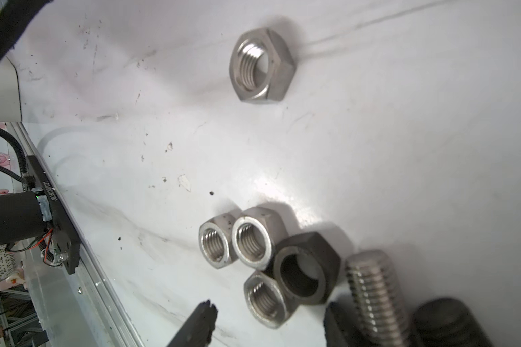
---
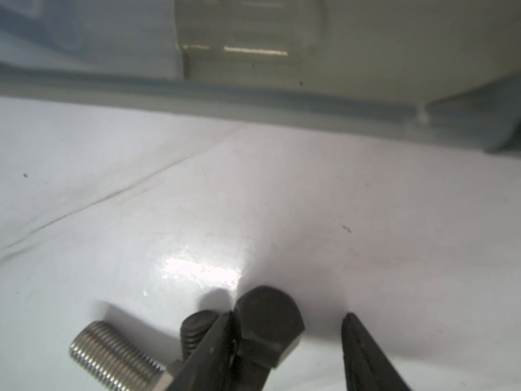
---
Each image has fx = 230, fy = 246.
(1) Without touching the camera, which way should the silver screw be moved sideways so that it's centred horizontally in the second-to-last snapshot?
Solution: left
